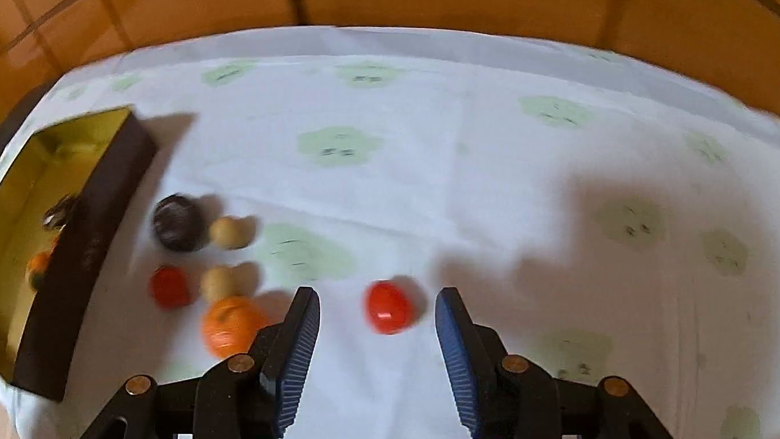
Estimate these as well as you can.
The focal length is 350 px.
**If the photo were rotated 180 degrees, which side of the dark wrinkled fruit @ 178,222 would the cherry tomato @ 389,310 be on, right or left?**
left

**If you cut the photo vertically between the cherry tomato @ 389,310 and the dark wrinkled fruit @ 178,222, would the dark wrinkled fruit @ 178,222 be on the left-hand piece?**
yes

